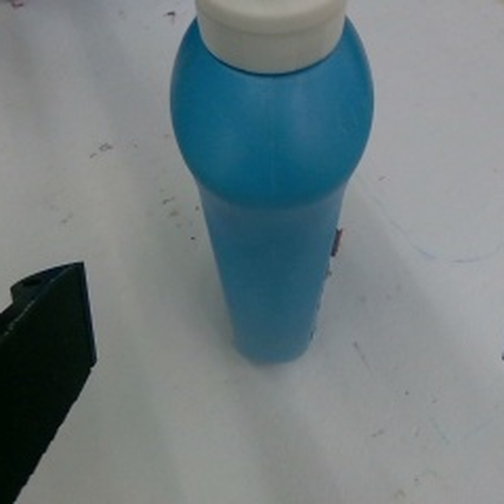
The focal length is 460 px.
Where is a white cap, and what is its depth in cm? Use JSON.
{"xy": [267, 36], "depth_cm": 8.8}
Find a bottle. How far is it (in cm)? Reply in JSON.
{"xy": [269, 87], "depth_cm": 9.8}
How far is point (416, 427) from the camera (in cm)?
22.2
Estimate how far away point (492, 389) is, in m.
0.230
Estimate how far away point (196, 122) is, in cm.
10.6
